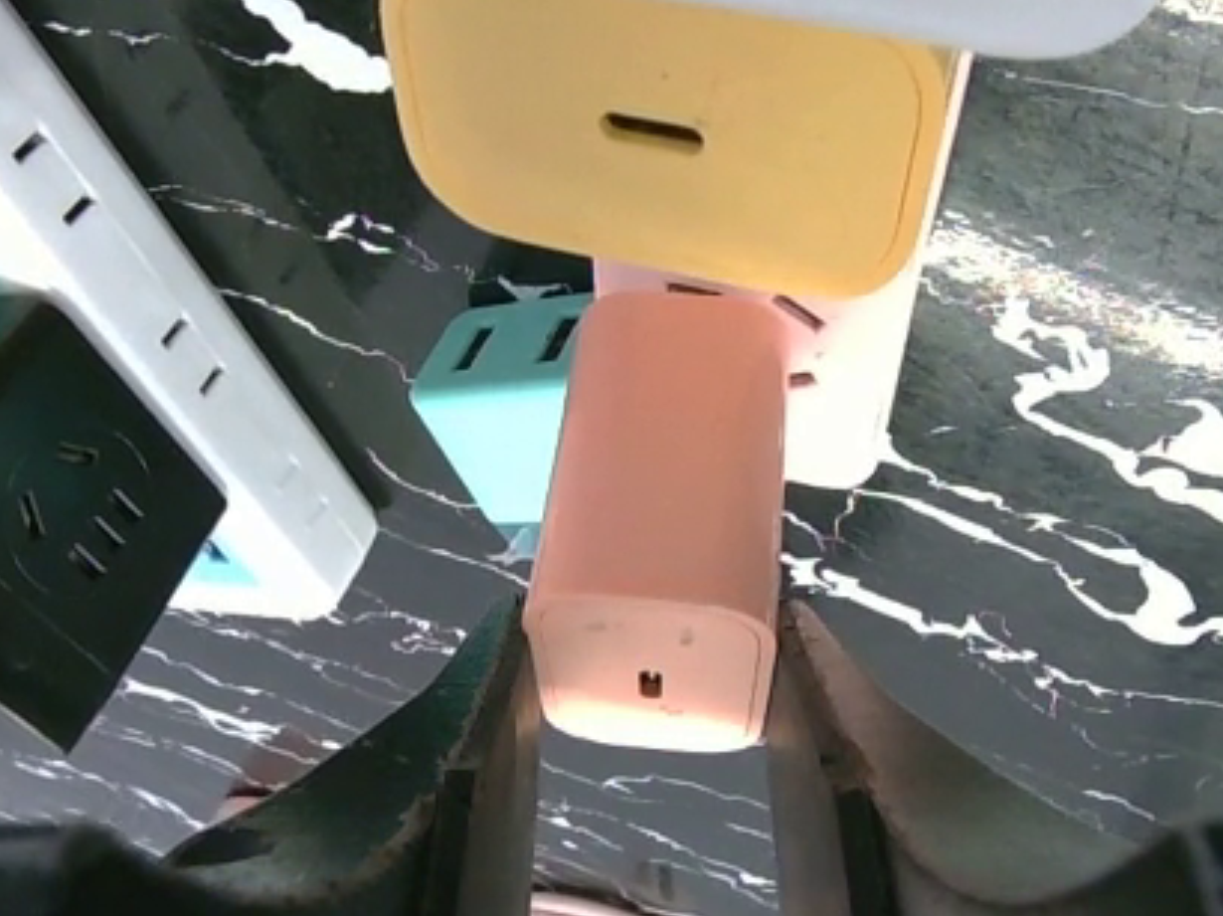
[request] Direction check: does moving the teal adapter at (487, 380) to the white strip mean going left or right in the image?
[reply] left
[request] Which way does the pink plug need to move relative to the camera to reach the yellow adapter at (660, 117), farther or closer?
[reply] closer
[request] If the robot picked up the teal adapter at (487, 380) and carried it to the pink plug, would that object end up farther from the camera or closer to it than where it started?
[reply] closer
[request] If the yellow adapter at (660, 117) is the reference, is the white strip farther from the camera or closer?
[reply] farther
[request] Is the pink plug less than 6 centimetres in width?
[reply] yes
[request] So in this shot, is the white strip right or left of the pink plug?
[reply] left
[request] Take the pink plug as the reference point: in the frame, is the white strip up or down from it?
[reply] up
